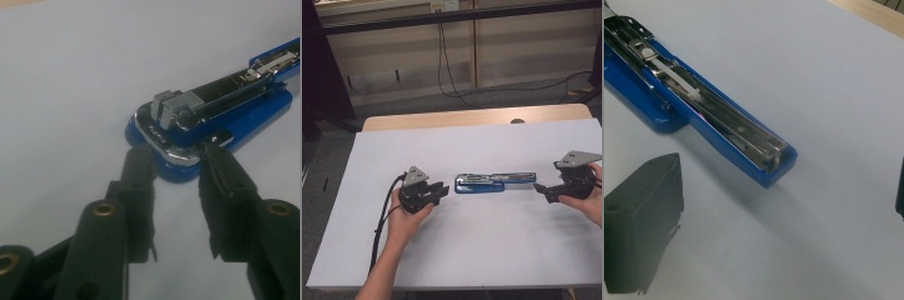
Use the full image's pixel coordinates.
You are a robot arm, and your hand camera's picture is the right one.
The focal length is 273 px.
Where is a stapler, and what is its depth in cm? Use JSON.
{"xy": [689, 101], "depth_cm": 16.2}
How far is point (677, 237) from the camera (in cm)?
14.4
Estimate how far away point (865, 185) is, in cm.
17.4
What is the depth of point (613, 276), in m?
0.064
